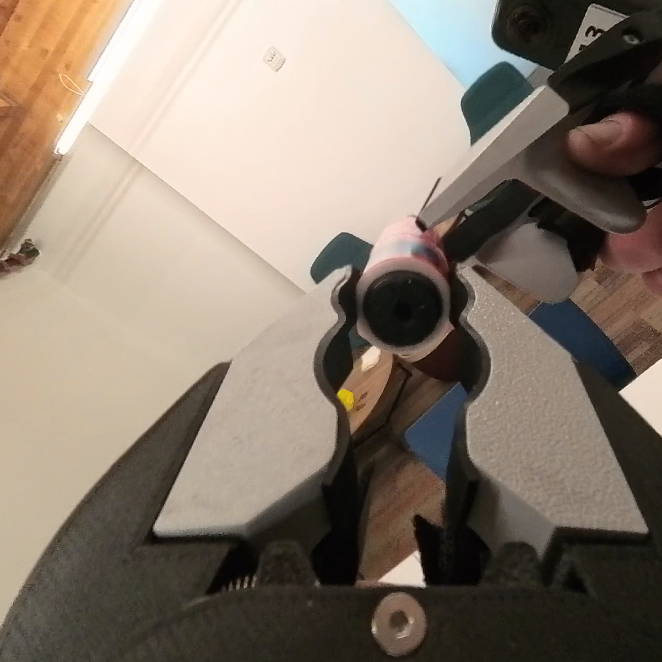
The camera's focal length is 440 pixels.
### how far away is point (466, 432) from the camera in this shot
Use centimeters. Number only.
7.4

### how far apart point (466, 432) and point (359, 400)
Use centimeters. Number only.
267.2

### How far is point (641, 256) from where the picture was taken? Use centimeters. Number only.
16.3

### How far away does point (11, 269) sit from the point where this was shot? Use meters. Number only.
4.192

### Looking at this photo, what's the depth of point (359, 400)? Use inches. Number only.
106.7

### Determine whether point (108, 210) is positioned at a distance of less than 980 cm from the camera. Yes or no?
yes

